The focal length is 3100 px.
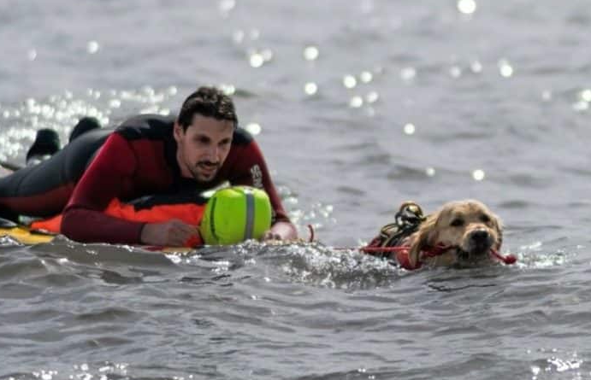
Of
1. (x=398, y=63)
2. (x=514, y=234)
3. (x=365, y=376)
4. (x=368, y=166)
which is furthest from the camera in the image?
(x=398, y=63)

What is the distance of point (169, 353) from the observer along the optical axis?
1321cm

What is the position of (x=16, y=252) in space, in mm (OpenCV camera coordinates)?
(-1472, 330, 16361)

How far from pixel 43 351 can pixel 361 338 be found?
1667 millimetres

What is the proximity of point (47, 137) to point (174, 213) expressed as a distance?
3366 millimetres

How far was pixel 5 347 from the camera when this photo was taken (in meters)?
13.2

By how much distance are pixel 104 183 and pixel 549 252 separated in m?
3.11

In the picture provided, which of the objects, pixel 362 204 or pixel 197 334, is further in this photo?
pixel 362 204

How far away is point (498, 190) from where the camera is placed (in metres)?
23.3

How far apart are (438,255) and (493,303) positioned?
129cm

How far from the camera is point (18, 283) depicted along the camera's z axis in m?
15.4

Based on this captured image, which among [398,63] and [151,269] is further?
[398,63]

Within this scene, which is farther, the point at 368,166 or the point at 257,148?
the point at 368,166

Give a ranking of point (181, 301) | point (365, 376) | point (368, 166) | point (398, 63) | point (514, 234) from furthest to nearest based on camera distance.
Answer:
1. point (398, 63)
2. point (368, 166)
3. point (514, 234)
4. point (181, 301)
5. point (365, 376)

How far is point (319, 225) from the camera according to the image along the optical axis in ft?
68.8

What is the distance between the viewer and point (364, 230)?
2061cm

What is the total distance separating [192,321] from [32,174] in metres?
4.24

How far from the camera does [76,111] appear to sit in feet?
90.3

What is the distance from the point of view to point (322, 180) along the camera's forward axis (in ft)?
77.6

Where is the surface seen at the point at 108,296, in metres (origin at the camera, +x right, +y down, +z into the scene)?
(-0.90, 0.52, 14.95)

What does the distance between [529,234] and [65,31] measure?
16.6 metres

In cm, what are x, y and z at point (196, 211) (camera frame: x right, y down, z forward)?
(-55, 12, 1707)

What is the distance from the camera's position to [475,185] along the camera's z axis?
934 inches
